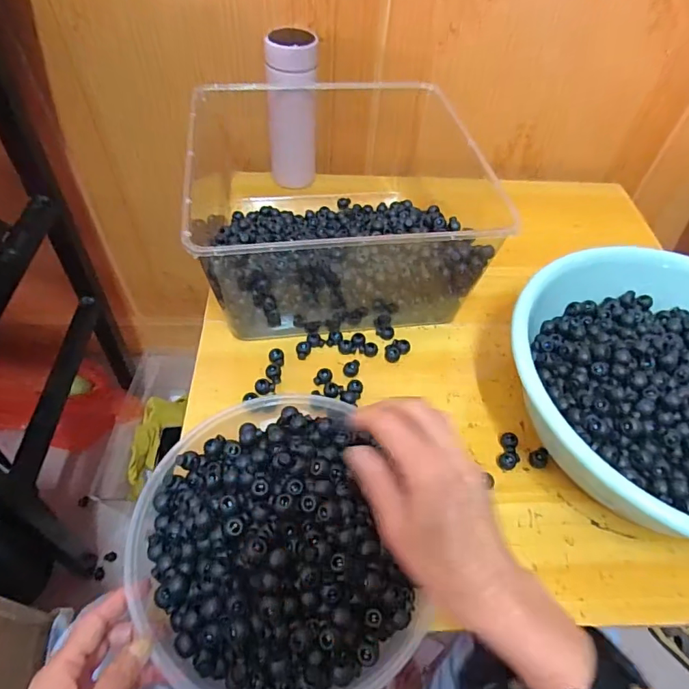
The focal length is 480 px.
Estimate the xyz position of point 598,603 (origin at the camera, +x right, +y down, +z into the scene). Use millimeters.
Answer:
(197, 201, 369)

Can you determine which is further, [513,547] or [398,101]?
[398,101]

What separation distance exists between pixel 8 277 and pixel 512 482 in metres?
0.60

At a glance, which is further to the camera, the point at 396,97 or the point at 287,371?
the point at 396,97

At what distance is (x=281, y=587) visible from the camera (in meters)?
0.33

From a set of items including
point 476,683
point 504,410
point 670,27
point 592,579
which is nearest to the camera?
point 476,683

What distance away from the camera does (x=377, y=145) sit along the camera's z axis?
71.4 cm

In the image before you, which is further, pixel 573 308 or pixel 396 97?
pixel 396 97

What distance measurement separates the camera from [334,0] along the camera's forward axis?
0.57 metres

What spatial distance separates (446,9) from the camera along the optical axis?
575 mm

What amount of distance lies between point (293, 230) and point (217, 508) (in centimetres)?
34.1

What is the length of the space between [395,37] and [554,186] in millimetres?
291

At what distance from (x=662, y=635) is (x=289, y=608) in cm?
77.7

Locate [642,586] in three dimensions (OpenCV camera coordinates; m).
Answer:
(0.239, 0.194, 0.381)

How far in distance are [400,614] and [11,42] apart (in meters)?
0.73

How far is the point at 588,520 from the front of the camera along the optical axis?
1.352ft

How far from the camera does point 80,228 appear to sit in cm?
81.6

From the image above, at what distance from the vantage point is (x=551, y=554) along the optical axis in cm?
39.0

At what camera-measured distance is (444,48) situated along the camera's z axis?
1.994 ft

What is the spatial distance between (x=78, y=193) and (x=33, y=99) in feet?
0.55

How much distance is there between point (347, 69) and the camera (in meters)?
0.63

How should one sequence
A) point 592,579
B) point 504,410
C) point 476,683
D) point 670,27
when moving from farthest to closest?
point 670,27 > point 504,410 > point 592,579 > point 476,683

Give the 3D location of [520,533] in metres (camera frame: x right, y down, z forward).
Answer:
(0.148, 0.159, 0.400)
